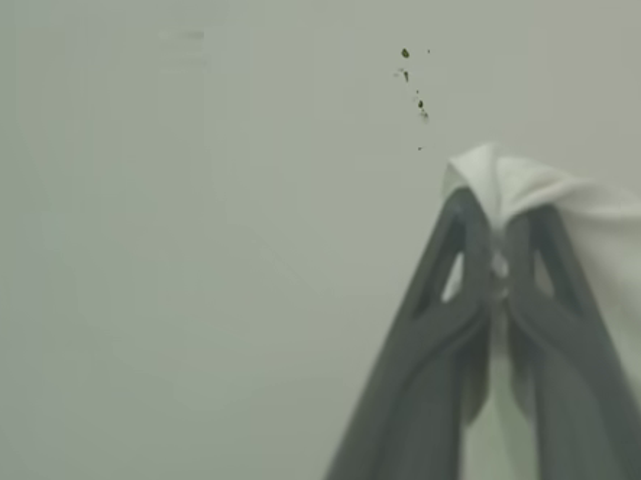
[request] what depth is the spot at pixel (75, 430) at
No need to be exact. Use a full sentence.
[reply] In camera coordinates, the spot at pixel (75, 430) has a depth of 16 in.
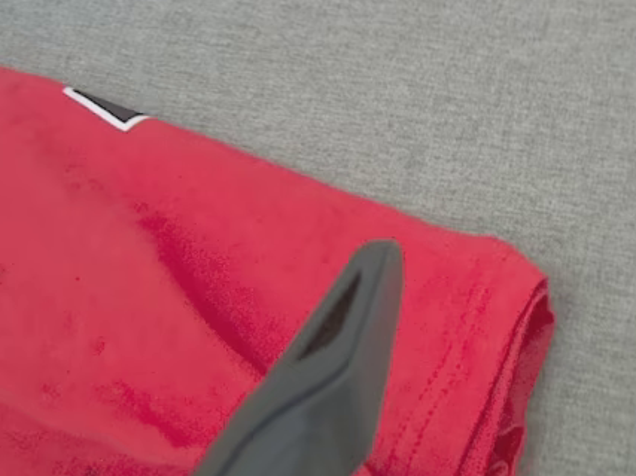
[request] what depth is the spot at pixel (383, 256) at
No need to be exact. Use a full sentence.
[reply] In camera coordinates, the spot at pixel (383, 256) has a depth of 4 in.
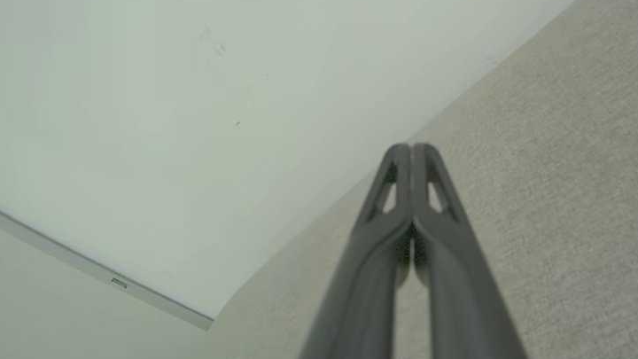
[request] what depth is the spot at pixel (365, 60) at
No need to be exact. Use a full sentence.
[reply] In camera coordinates, the spot at pixel (365, 60) has a depth of 25 in.
